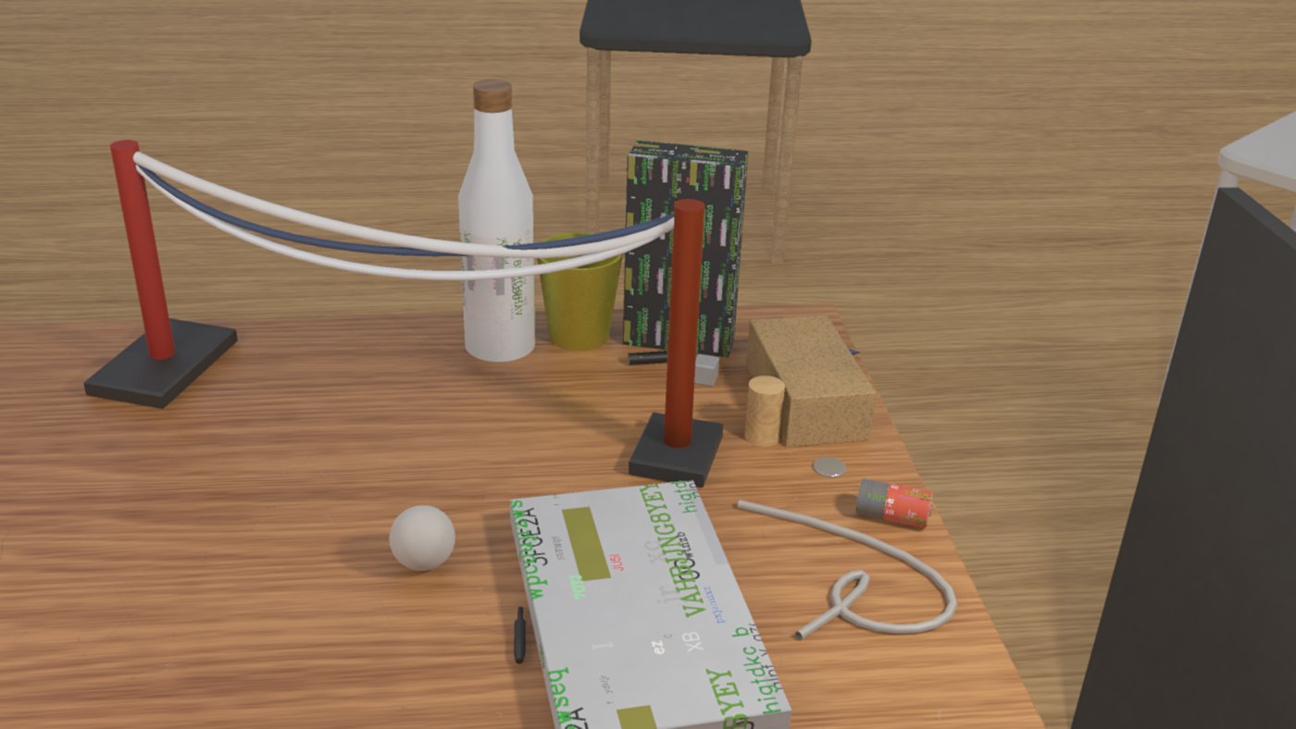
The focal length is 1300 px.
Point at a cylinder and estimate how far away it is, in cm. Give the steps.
Pixel: (764, 411)
Edge pixels: (761, 446), (767, 375)
Size in pixels = √((767 − 761)² + (446 − 375)²) = 71 px
True size ≈ 5.5 cm
Distance from the camera = focal length × true size / size in pixels = 1300 × 5.5 / 71 = 100.7 cm
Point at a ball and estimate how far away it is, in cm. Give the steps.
Pixel: (422, 537)
Edge pixels: (422, 505), (422, 570)
Size in pixels = 570 − 505 = 65 px
True size ≈ 4.2 cm
Distance from the camera = focal length × true size / size in pixels = 1300 × 4.2 / 65 = 84.0 cm
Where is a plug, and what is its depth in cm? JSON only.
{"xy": [519, 637], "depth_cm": 80.1}
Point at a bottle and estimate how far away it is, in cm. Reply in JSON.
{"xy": [496, 221], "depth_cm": 103.6}
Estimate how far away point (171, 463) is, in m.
0.960
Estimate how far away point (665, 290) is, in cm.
109.8
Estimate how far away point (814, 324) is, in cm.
108.3
